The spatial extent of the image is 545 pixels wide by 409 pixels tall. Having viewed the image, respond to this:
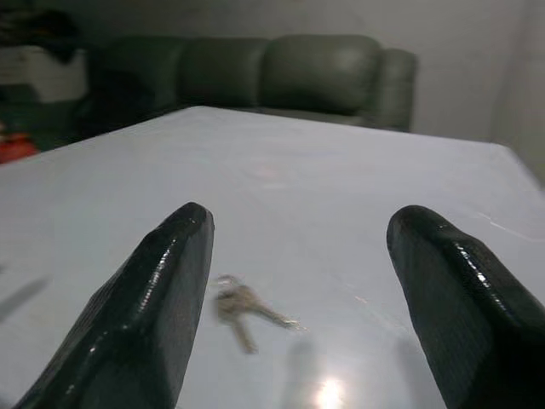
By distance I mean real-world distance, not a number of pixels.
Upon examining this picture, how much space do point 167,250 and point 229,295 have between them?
0.213 meters

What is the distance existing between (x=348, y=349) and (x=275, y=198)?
249mm

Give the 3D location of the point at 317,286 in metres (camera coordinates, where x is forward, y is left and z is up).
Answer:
(0.286, -0.037, -0.071)

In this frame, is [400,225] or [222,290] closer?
[400,225]

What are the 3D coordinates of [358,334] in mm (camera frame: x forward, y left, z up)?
(241, -60, -93)

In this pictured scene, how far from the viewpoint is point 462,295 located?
65 mm

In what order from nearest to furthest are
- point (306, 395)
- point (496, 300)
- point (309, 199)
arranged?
point (496, 300) → point (306, 395) → point (309, 199)

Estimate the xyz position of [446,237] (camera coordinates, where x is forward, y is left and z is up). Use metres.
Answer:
(0.076, -0.038, -0.008)

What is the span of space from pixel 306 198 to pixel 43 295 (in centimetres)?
30.0

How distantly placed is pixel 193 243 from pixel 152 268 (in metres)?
0.016

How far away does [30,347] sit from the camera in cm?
22.4

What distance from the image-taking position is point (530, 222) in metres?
0.410

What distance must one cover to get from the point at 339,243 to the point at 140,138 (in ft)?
1.948

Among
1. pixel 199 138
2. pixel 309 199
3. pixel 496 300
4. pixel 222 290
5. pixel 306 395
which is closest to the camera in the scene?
pixel 496 300

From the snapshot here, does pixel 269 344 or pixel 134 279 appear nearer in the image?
pixel 134 279

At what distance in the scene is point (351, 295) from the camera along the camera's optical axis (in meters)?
0.277

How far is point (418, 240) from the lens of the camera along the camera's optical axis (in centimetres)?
8.3

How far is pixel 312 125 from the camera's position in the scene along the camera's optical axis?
34.79 inches

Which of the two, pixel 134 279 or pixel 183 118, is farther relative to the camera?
pixel 183 118

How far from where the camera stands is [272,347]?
22.9cm

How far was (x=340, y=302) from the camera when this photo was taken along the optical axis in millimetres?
270

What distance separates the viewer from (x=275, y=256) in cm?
32.7

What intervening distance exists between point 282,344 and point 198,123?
71.5cm
